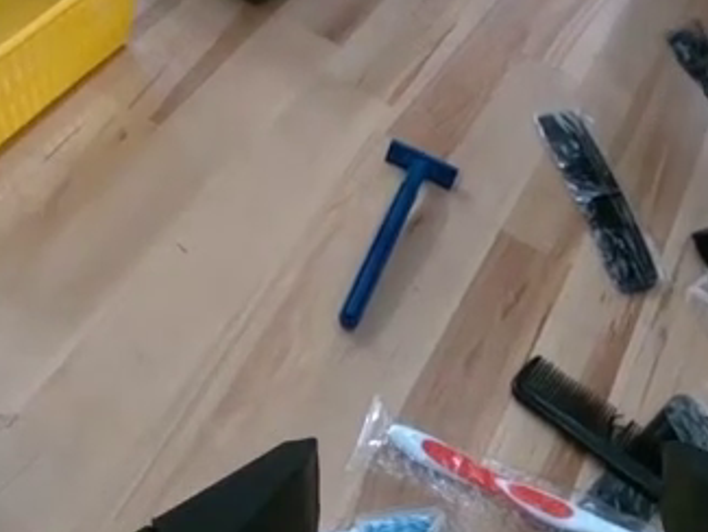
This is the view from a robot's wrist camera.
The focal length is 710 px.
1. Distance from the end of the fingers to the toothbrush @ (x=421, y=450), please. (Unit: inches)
8.0 inches
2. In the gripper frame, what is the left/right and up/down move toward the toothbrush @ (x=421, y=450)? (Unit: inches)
left by 0.5 inches / down by 3.4 inches
